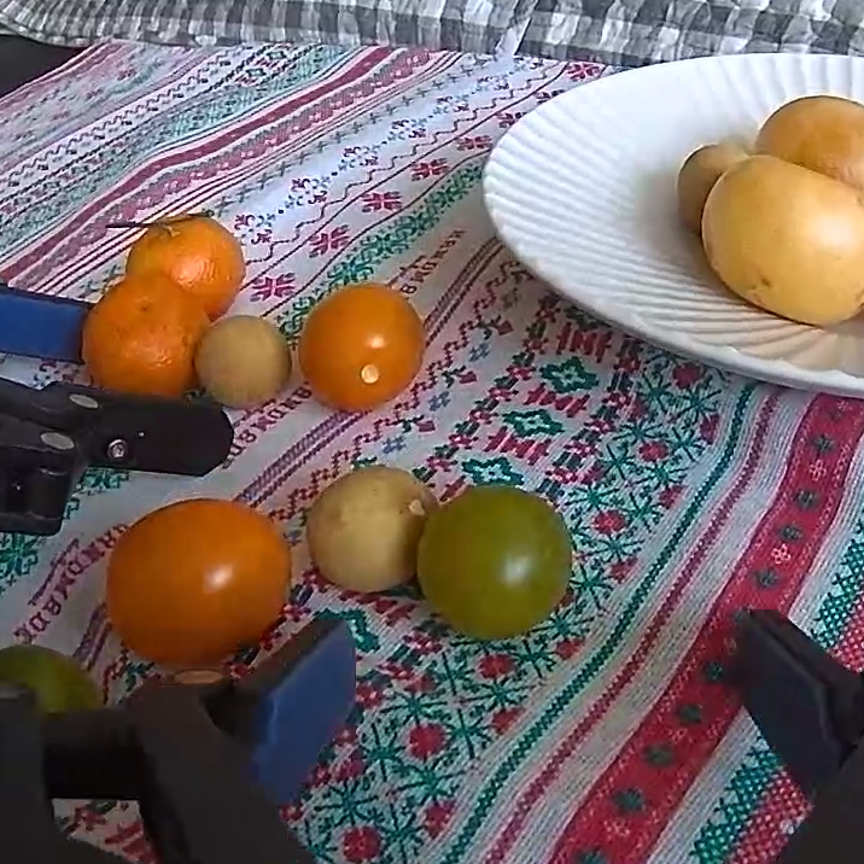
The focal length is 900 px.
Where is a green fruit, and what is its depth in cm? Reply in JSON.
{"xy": [491, 555], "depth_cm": 16.2}
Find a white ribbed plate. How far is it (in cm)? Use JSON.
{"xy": [579, 185], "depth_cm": 25.8}
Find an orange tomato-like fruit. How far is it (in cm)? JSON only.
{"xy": [203, 572], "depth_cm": 15.9}
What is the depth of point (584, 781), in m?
0.142
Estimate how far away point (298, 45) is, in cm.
48.6
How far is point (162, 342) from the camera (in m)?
0.231
